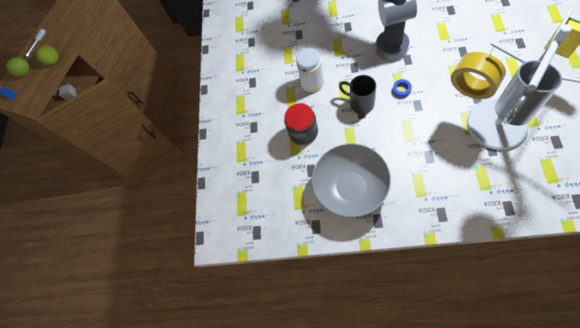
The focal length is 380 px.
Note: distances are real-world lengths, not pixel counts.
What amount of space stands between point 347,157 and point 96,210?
1517 mm

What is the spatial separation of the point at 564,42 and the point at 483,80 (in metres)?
0.189

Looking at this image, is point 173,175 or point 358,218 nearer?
point 358,218

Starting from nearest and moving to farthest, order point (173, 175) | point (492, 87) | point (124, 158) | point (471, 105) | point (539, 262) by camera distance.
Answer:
point (492, 87) → point (471, 105) → point (539, 262) → point (124, 158) → point (173, 175)

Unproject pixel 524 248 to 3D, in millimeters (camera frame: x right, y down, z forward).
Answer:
(974, 350, 1583)

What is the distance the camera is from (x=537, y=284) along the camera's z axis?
1527 mm

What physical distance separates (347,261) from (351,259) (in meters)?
0.018

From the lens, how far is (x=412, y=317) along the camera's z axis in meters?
1.554

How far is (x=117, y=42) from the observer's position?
160.6 cm

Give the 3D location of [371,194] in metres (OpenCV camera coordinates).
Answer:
(0.210, 0.078, 0.980)

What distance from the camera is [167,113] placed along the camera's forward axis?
6.750 feet

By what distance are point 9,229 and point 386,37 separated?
2.098 m

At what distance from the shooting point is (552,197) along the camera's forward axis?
3.005 feet

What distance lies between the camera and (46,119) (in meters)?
1.378

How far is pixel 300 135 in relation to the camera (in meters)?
1.011

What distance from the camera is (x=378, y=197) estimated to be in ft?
3.138

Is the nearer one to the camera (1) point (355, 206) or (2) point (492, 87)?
(2) point (492, 87)
